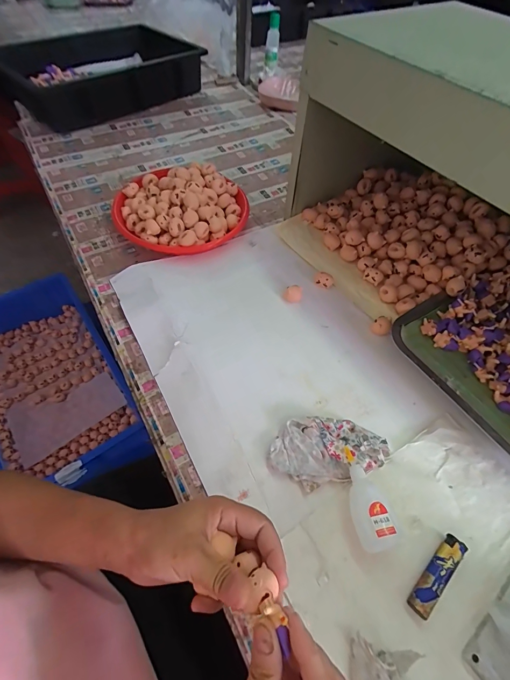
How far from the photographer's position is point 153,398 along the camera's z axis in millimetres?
419

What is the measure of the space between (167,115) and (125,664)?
1052 mm

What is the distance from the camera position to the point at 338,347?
1.536 ft

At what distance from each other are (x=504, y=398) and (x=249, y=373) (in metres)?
0.327

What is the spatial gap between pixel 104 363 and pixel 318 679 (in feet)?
3.222

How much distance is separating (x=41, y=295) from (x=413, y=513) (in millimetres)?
1213

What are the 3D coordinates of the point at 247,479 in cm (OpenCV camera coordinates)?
(-0.8, 15.7, 36.3)

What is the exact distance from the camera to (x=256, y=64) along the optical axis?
1041 millimetres

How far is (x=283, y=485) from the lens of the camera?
36.3 cm

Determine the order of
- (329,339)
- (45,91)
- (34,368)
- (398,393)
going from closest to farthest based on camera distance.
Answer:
1. (398,393)
2. (329,339)
3. (45,91)
4. (34,368)

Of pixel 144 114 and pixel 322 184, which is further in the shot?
pixel 144 114

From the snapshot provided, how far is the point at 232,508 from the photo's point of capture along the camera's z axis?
0.902 feet

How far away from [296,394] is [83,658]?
12.94 inches

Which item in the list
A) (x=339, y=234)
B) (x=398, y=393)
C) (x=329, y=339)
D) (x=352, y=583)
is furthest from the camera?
(x=339, y=234)

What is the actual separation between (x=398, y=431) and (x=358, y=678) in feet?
0.770

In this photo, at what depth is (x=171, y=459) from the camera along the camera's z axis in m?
0.380

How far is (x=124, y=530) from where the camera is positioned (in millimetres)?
260

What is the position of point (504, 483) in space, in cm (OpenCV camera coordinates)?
(28.9, 16.6, 37.3)

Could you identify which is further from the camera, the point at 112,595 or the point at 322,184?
the point at 322,184

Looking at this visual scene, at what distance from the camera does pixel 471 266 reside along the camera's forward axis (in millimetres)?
497

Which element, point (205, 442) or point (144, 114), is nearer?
point (205, 442)

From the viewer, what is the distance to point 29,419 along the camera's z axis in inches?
36.80

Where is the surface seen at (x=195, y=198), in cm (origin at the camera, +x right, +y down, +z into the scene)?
(-10.2, -24.2, 55.3)
